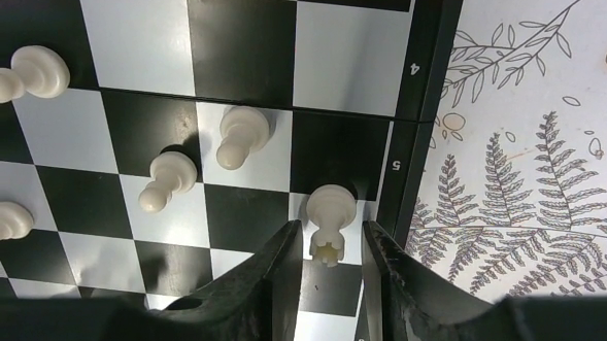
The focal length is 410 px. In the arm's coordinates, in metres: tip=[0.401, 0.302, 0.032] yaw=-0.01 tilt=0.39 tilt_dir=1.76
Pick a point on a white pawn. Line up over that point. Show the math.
White pawn: at (172, 171)
Where the gripper would land: (329, 233)
Offset right in the image ≈ -0.052 m
Offset up in the image ≈ 0.026 m
Image right, in the arm's axes = (cos(yaw), sin(yaw)) = (cos(-0.01), sin(-0.01)) = (1.000, -0.010)
Image up, in the arm's axes = (-sin(yaw), cos(yaw)) = (0.010, 1.000)
Move = offset right × image right + offset up × image up = -0.052 × (1.000, -0.010) + 0.026 × (0.010, 1.000) = (-0.052, 0.027) m
Goal = tip + move = (0.401, 0.302) + (-0.052, 0.027) = (0.349, 0.329) m
Distance to move = √((-0.052)² + 0.027²) = 0.059 m
Lined up before moving (within 0.02 m)? 0.059 ≥ 0.02, so no
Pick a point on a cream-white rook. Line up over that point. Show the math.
Cream-white rook: at (17, 222)
Where the gripper would land: (329, 233)
Offset right in the image ≈ -0.122 m
Offset up in the image ≈ 0.001 m
Image right, in the arm's axes = (cos(yaw), sin(yaw)) = (cos(-0.01), sin(-0.01)) = (1.000, -0.010)
Image up, in the arm's axes = (-sin(yaw), cos(yaw)) = (0.010, 1.000)
Move = offset right × image right + offset up × image up = -0.122 × (1.000, -0.010) + 0.001 × (0.010, 1.000) = (-0.122, 0.002) m
Goal = tip + move = (0.401, 0.302) + (-0.122, 0.002) = (0.279, 0.304) m
Distance to move = √((-0.122)² + 0.002²) = 0.122 m
Lined up before moving (within 0.02 m)? 0.122 ≥ 0.02, so no
